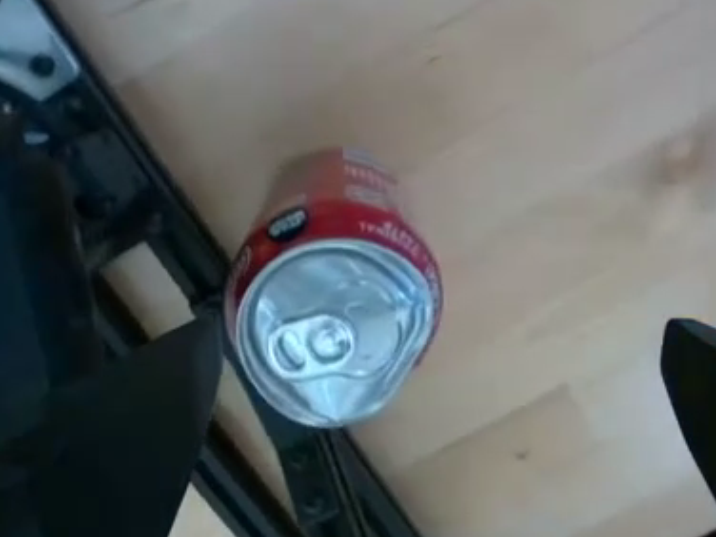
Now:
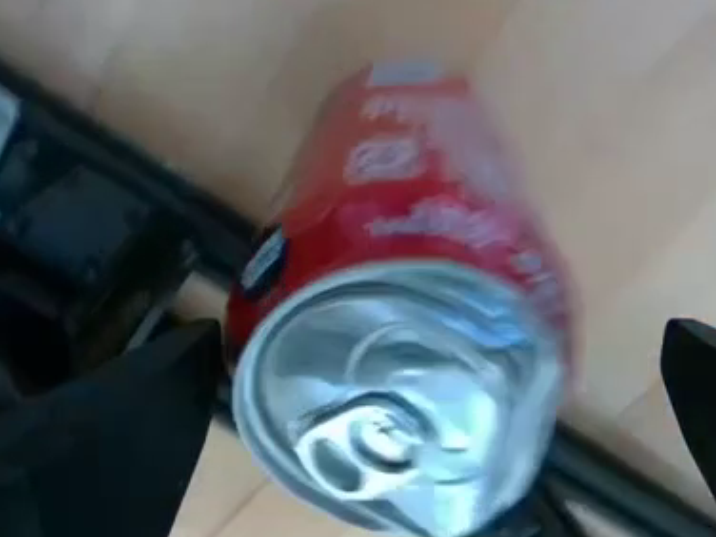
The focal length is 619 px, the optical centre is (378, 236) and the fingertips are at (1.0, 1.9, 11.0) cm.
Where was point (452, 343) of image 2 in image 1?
[386, 295]
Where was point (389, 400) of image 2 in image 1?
[340, 318]
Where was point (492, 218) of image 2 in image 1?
[419, 245]
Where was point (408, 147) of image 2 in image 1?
[379, 196]
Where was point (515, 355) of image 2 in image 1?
[416, 312]
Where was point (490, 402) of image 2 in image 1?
[396, 331]
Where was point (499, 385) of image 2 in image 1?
[404, 324]
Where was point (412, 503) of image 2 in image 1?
[323, 388]
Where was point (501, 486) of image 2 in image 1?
[377, 394]
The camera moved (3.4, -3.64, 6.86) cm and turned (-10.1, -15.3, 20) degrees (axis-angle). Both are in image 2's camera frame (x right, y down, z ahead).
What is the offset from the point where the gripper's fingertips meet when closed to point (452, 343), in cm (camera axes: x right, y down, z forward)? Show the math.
In image 1: (386, 295)
Lens distortion: small
Corrected for the turn = (386, 295) rotated by (10.1, 15.3, -20) degrees = (554, 151)
Parallax in y = 151 - 343 = -192 px
Pixels from centre = 151 - 236 = -85 px
Depth = (focal length * move down - pixels from centre * move ahead) / parallax = (619 * (-3.64) - (-85) * 6.86) / (-192) = (-2253.16 - (-583.1)) / (-192) = -1670.06 / (-192) = 8.7 cm
Right of the camera = (x - centre x) * depth / focal length = (452 - 378) * 8.7 / 619 = 1.0 cm
Down from the camera = (y - centre y) * depth / focal length = (343 - 236) * 8.7 / 619 = 1.5 cm
From the fingertips = (right, down, depth) - fingertips = (1.0, 1.5, 8.7) - (1.0, 1.9, 11.0) = (0.0, -0.4, -2.3) cm
Between the fingers? maybe
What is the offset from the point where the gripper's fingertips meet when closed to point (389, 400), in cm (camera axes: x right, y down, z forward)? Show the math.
In image 1: (340, 318)
Lens distortion: small
Corrected for the turn = (340, 318) rotated by (10.1, 15.3, -20) degrees = (516, 190)
Parallax in y = 190 - 400 = -210 px
Pixels from centre = 190 - 236 = -46 px
Depth = (focal length * move down - pixels from centre * move ahead) / parallax = (619 * (-3.64) - (-46) * 6.86) / (-210) = (-2253.16 - (-315.56)) / (-210) = -1937.6 / (-210) = 9.2 cm
Right of the camera = (x - centre x) * depth / focal length = (389 - 378) * 9.2 / 619 = 0.2 cm
Down from the camera = (y - centre y) * depth / focal length = (400 - 236) * 9.2 / 619 = 2.4 cm
From the fingertips = (right, down, depth) - fingertips = (0.2, 2.4, 9.2) - (1.0, 1.9, 11.0) = (-0.8, 0.5, -1.8) cm
Between the fingers? yes
